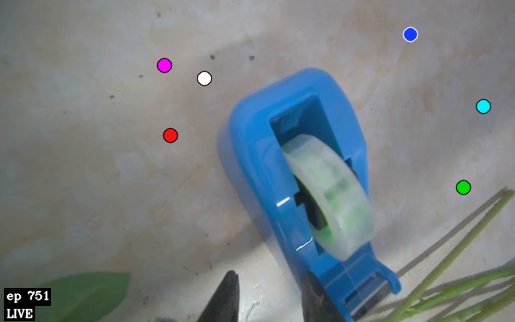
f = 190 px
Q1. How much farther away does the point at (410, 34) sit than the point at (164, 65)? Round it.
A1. It's 4 cm deeper.

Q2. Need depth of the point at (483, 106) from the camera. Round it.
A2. 16 cm.

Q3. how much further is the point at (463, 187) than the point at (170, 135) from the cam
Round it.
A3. Depth difference is 6 cm.

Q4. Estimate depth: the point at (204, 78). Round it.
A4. Roughly 10 cm from the viewpoint.

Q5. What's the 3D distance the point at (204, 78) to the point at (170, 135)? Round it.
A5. I get 3 cm.

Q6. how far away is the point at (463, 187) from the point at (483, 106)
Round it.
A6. About 7 cm.

